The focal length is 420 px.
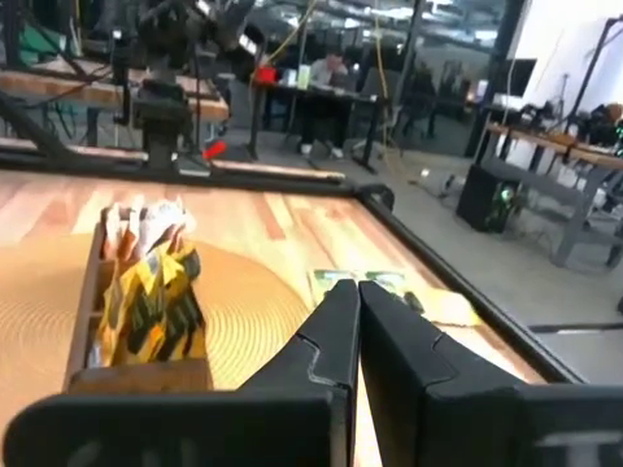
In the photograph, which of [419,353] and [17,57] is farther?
[17,57]

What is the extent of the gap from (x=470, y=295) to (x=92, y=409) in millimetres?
511

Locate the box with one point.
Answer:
[153,376]

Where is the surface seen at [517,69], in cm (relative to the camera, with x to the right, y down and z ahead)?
(189.4, -150.9, 378.1)

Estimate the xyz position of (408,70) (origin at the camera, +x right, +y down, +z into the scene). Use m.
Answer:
(1.086, -1.824, 4.665)

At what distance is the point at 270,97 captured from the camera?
4.17m

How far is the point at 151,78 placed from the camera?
2.156 ft

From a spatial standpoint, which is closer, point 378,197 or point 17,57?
point 378,197

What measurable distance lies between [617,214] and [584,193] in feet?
2.52

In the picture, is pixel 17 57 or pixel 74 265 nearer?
pixel 74 265

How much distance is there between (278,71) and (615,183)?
2956 millimetres

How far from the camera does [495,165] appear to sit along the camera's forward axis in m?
3.50

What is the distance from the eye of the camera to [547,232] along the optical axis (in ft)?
11.42

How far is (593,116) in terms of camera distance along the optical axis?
10.206ft

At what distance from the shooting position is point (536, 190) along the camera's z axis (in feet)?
10.48

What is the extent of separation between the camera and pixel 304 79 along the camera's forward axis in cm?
392.4

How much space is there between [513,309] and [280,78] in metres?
2.78

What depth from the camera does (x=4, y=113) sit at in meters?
0.62
